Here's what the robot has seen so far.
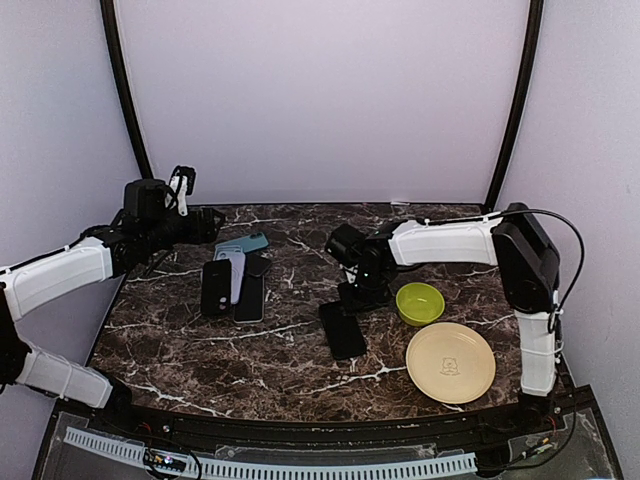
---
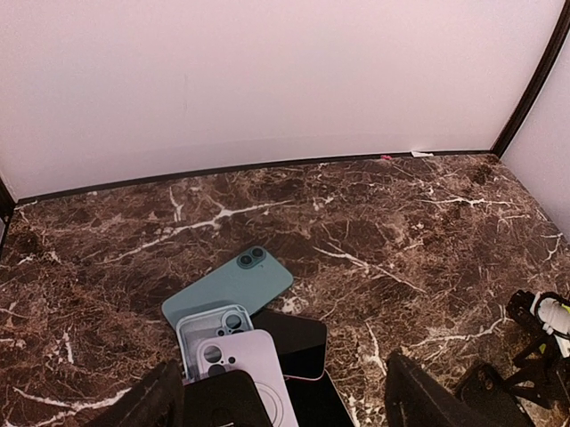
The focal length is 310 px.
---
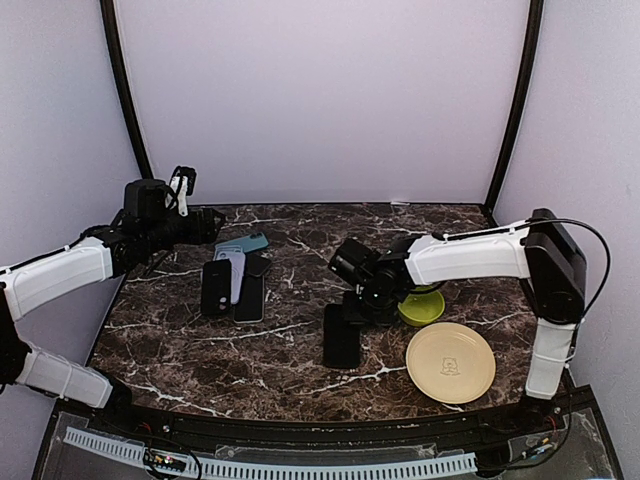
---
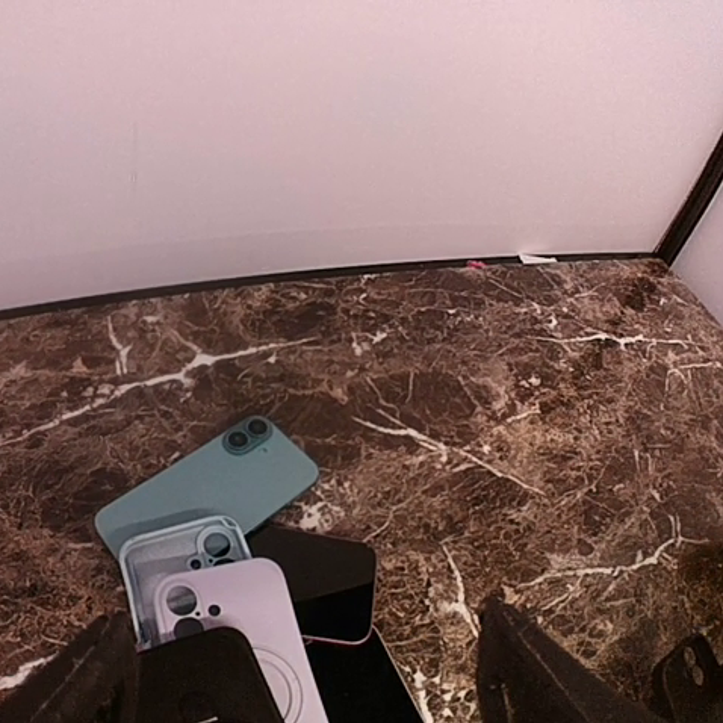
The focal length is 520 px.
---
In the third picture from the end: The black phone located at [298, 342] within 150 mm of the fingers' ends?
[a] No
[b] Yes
[a] No
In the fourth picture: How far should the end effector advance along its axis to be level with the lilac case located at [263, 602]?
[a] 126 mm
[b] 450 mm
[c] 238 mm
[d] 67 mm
[a] 126 mm
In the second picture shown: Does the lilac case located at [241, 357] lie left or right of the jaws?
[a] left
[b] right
[a] left
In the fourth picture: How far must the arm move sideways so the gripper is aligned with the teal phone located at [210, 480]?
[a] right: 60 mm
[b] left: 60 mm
[b] left: 60 mm
